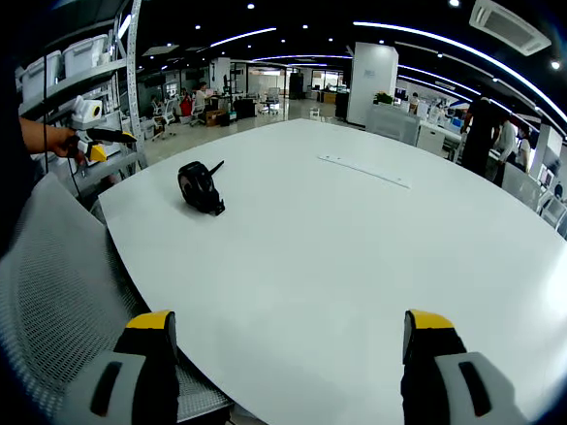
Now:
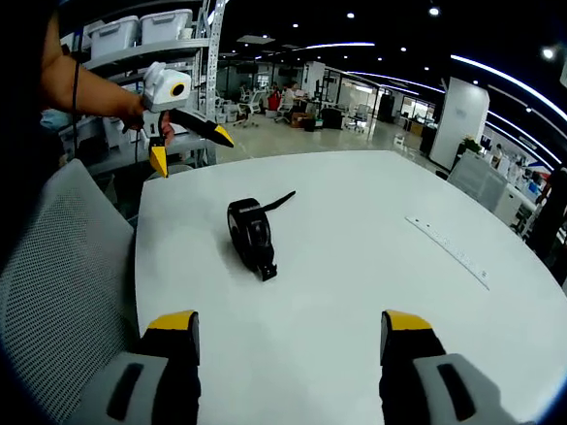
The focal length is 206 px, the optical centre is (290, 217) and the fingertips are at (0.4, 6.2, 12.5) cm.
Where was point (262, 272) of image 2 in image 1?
[214, 210]
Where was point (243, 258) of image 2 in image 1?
[198, 206]
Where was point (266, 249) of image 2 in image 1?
[213, 192]
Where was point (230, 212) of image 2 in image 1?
[181, 176]
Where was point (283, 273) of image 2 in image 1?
[229, 208]
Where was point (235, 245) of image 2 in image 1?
[188, 202]
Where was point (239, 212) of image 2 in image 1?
[188, 170]
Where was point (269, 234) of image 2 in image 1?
[213, 183]
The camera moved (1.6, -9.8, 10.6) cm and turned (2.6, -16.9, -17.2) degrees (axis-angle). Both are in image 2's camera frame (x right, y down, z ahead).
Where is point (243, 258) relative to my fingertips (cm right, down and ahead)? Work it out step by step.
Same point in image 1: (198, 206)
Lens distortion: too large to triangulate
Depth by eye ~ 29.0 cm
Right of the camera ~ -6.8 cm
Down from the camera ~ 6.0 cm
Offset = (right, down, depth) - fingertips = (-6.8, 6.0, 29.0) - (0.4, 6.2, 12.5) = (-7.2, -0.2, 16.5) cm
Is that point where the fingertips would close? no
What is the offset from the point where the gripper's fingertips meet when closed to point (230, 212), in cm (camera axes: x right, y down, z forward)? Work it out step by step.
Same point in image 1: (181, 176)
Lens distortion: too large to triangulate
Depth by eye ~ 28.8 cm
Right of the camera ~ -8.7 cm
Down from the camera ~ -0.6 cm
Offset = (right, down, depth) - fingertips = (-8.7, -0.6, 28.8) - (0.4, 6.2, 12.5) = (-9.1, -6.8, 16.3) cm
Is that point where the fingertips would close? no
